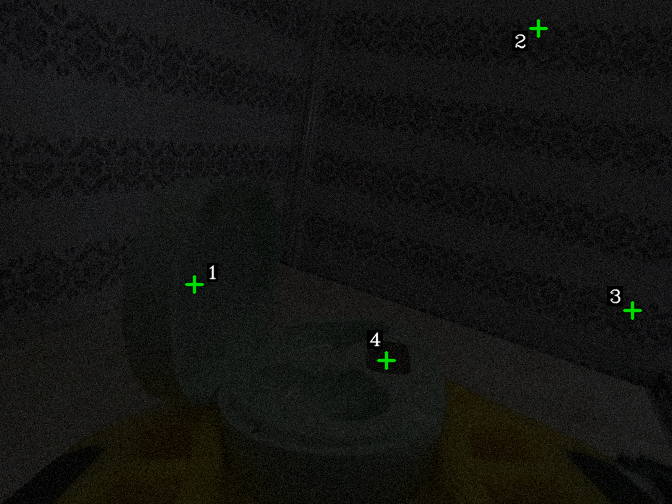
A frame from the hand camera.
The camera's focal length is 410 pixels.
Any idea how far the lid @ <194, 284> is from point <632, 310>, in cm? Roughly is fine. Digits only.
80
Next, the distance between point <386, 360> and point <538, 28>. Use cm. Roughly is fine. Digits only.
76
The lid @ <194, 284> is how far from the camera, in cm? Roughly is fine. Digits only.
8
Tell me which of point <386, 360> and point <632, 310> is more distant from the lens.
point <632, 310>
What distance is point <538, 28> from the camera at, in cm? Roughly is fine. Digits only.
65
